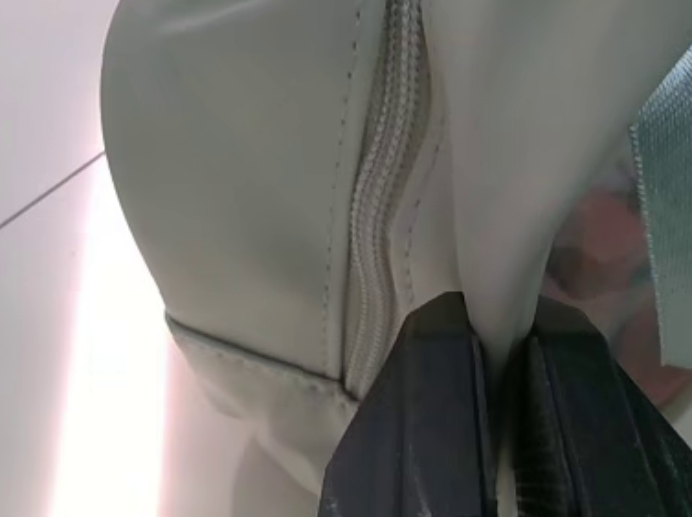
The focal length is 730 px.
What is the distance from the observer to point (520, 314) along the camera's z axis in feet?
0.28

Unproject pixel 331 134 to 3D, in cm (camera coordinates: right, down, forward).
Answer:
(-0.2, -1.7, 10.2)

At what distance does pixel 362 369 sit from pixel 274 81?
50 millimetres

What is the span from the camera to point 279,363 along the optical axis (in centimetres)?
13.7

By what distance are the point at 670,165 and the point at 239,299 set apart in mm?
75

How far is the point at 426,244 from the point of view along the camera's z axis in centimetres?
10.3

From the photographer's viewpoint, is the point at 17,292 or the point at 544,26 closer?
the point at 544,26

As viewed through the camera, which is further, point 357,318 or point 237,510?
point 237,510

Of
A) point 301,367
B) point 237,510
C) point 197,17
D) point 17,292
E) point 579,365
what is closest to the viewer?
point 579,365

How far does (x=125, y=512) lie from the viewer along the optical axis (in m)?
0.21

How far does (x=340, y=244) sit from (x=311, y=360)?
29 millimetres

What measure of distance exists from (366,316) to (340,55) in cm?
4.2

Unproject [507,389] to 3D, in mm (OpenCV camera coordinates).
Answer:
(19, 16, 86)

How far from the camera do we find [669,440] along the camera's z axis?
67mm

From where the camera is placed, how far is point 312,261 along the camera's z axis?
116 millimetres

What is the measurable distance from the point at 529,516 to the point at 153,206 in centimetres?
8.1

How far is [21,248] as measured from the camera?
27.3 centimetres

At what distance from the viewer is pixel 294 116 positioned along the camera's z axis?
10.4 centimetres

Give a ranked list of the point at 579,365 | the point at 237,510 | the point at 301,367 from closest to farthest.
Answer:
the point at 579,365
the point at 301,367
the point at 237,510

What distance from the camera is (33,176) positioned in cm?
29.5

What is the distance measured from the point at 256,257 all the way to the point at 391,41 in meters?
0.04

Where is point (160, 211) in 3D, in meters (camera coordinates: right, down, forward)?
(-0.031, -0.008, 0.125)

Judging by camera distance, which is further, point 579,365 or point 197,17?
point 197,17
